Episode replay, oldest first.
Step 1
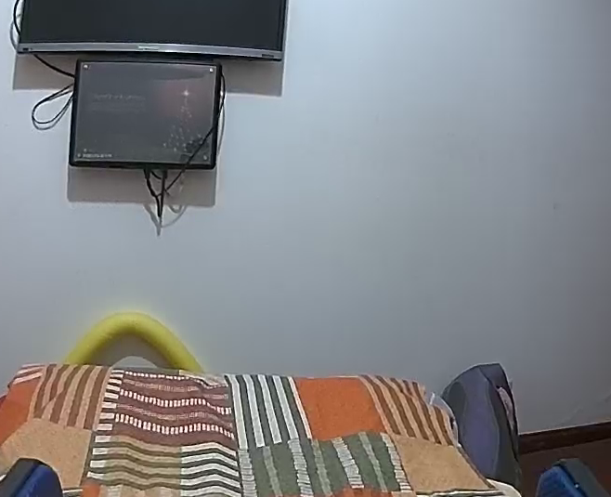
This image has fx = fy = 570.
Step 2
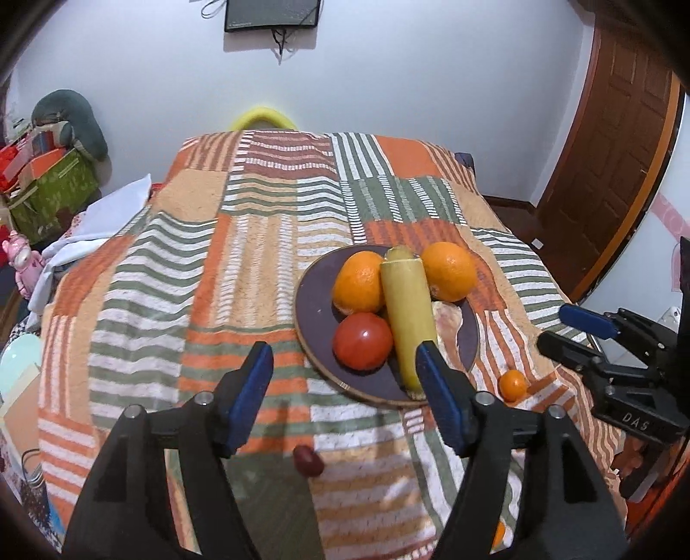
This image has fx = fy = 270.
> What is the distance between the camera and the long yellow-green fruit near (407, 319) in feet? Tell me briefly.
Estimated at 0.6 feet.
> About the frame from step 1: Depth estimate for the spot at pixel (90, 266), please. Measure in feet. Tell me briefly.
About 4.9 feet from the camera.
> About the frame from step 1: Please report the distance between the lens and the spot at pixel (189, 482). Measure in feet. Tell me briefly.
About 2.1 feet from the camera.
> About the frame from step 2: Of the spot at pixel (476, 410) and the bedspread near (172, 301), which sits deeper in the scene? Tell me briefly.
Looks like the bedspread near (172, 301).
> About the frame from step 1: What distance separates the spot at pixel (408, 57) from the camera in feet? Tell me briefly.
It's roughly 5.4 feet from the lens.
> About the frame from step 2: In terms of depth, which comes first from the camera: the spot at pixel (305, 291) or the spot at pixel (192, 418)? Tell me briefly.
It looks like the spot at pixel (192, 418) is nearer.
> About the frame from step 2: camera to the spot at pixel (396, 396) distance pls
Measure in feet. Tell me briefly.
It's roughly 0.6 feet from the lens.
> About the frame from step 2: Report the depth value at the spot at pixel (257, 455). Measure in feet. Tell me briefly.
Looks like 0.5 feet.
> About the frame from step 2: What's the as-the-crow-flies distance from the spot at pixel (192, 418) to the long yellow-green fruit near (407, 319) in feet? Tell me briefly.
About 0.5 feet apart.
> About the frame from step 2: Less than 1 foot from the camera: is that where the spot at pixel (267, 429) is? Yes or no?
yes
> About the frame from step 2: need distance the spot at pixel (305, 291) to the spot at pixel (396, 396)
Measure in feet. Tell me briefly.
Best guess: 0.4 feet.
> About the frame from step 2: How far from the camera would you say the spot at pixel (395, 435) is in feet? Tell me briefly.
Depth: 0.6 feet.
